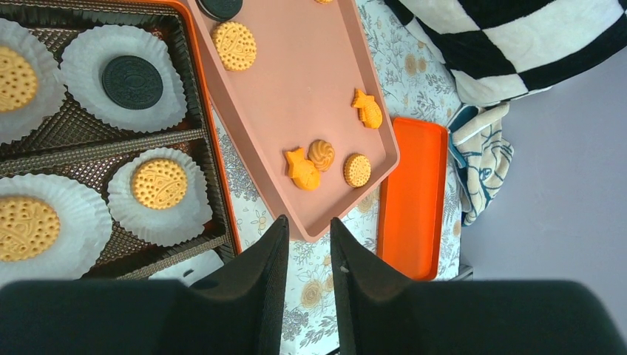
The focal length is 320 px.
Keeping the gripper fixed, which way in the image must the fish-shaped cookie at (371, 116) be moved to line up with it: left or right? Left.
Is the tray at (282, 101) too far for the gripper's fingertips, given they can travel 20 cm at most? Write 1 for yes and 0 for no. 1
